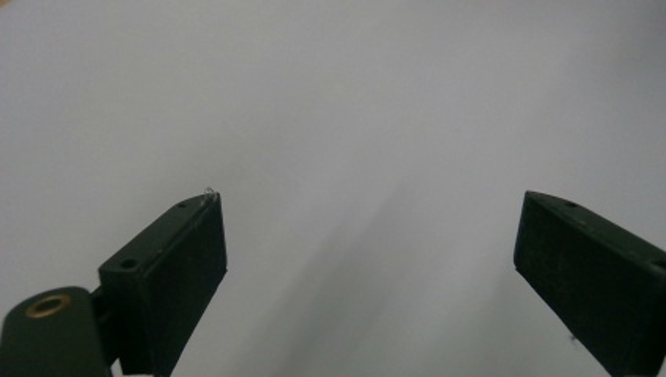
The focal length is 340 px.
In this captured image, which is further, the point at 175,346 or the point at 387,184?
the point at 387,184

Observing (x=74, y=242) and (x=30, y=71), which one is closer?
(x=74, y=242)

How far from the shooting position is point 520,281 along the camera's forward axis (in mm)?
141

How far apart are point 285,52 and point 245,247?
126 millimetres

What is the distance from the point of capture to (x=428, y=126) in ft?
0.59

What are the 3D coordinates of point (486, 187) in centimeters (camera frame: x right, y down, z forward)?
(7.3, 0.0, 16.1)

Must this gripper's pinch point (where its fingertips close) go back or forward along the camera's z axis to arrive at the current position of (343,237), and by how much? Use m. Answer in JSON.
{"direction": "forward", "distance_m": 0.044}

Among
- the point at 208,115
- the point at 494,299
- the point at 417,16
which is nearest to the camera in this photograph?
the point at 494,299

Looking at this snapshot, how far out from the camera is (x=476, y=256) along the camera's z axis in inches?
5.79

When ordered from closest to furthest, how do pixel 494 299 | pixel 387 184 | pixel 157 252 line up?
pixel 157 252 < pixel 494 299 < pixel 387 184

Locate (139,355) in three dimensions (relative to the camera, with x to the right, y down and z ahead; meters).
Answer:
(-0.035, 0.031, 0.062)

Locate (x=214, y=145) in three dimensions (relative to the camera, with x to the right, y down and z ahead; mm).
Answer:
(-64, -23, 186)

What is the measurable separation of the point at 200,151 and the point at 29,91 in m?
0.13

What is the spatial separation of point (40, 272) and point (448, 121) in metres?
0.22

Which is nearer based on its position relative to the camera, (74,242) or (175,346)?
(175,346)

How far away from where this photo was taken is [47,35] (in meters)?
0.24

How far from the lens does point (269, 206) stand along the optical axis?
16.7cm

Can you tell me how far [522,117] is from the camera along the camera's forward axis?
17.7 cm

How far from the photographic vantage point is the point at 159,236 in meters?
0.07

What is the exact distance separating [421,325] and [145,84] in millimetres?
209

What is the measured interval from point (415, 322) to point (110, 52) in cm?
25.1

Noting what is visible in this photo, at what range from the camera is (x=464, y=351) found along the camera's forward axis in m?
0.13

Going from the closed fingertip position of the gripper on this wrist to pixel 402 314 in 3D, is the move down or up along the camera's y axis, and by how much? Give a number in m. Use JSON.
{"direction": "down", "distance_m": 0.046}

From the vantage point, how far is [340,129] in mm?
183

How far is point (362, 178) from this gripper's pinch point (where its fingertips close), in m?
0.06

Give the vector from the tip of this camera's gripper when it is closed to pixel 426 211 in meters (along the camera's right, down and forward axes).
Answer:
(0.033, 0.004, 0.046)

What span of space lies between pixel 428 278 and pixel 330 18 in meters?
0.17
